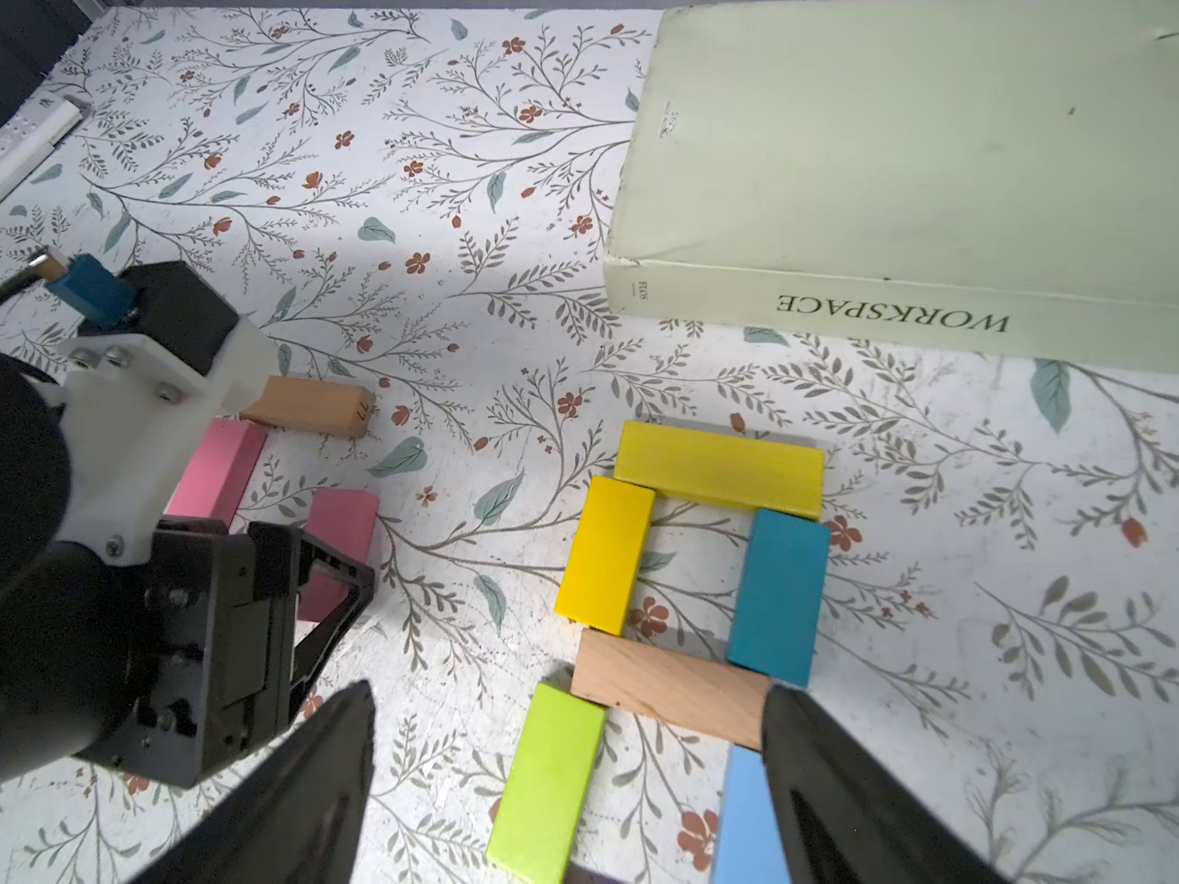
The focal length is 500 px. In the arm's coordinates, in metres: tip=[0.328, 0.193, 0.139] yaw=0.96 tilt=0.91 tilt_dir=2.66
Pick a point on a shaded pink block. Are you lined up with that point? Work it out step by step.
Shaded pink block: at (342, 510)
Going straight down, the gripper lands at: (623, 700)
Offset right in the picture: about -0.139 m
Offset up in the picture: about 0.078 m
Picture right, in the arm's axes = (cos(yaw), sin(yaw)) = (cos(0.96), sin(0.96)) = (0.574, 0.819)
Picture up, in the arm's axes = (-sin(yaw), cos(yaw)) = (-0.819, 0.574)
Move = offset right * picture right + offset up * picture up = -0.139 * (0.574, 0.819) + 0.078 * (-0.819, 0.574) = (-0.144, -0.069) m
Goal = tip + move = (0.328, 0.193) + (-0.144, -0.069) = (0.184, 0.124) m
Length of the move = sqrt((-0.144)^2 + (-0.069)^2) = 0.160 m
Lined up (within 0.02 m)? 0.160 >= 0.02, so no
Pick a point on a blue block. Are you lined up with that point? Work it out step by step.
Blue block: at (784, 569)
Going straight down, the gripper lands at: (623, 700)
Offset right in the picture: about 0.068 m
Offset up in the picture: about 0.046 m
Picture right, in the arm's axes = (cos(yaw), sin(yaw)) = (cos(0.96), sin(0.96)) = (0.574, 0.819)
Picture up, in the arm's axes = (-sin(yaw), cos(yaw)) = (-0.819, 0.574)
Move = offset right * picture right + offset up * picture up = 0.068 * (0.574, 0.819) + 0.046 * (-0.819, 0.574) = (0.001, 0.082) m
Goal = tip + move = (0.328, 0.193) + (0.001, 0.082) = (0.329, 0.275) m
Length of the move = sqrt(0.001^2 + 0.082^2) = 0.082 m
Lined up (within 0.02 m)? 0.082 >= 0.02, so no
